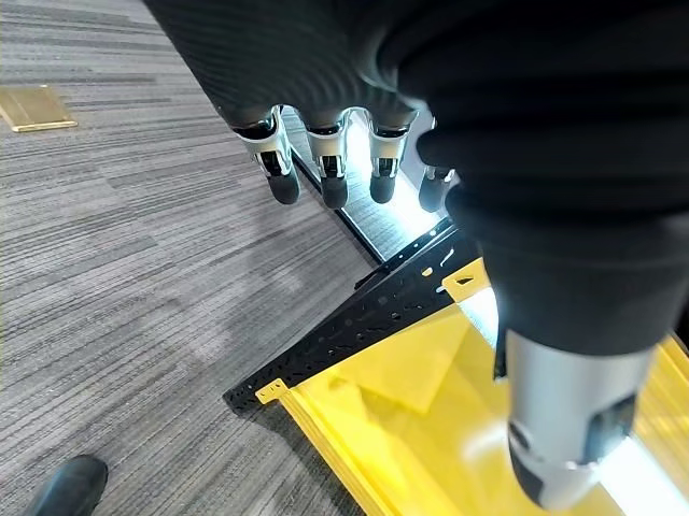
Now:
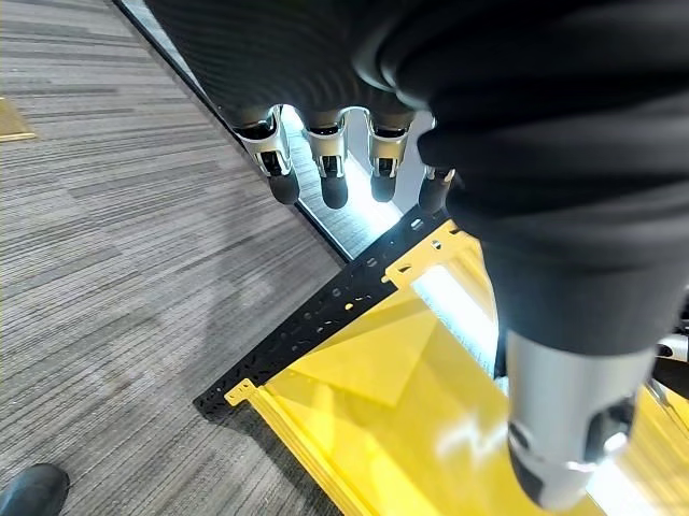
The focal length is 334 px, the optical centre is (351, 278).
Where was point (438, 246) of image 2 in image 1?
hidden
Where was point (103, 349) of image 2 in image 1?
[138, 340]
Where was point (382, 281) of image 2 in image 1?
[437, 291]
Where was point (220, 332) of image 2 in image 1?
[250, 326]
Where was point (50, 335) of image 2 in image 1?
[87, 324]
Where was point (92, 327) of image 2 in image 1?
[127, 317]
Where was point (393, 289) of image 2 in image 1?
[448, 301]
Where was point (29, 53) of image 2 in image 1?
[70, 40]
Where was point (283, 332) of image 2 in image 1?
[321, 336]
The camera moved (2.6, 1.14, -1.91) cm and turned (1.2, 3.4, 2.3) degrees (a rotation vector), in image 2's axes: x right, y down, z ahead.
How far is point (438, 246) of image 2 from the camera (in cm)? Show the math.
Same point in image 1: hidden, so can't triangulate
Depth by eye ≈ 25.4 cm
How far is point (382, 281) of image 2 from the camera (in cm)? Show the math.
Same point in image 1: (437, 291)
Lens distortion: small
With the camera's turn undone = (437, 291) rotated by (-1.2, -3.4, -2.3) degrees = (417, 295)
Shift in x = 417 − 382 = 35 px
Pixels from centre = 417 − 351 = 66 px
Depth = (focal length × move right − pixels from centre × move ahead) ÷ shift = (334 × 2.6 − 66 × (-1.91)) ÷ 35 = (868.4 − (-126.06)) ÷ 35 = 994.46 ÷ 35 = 28.4 cm
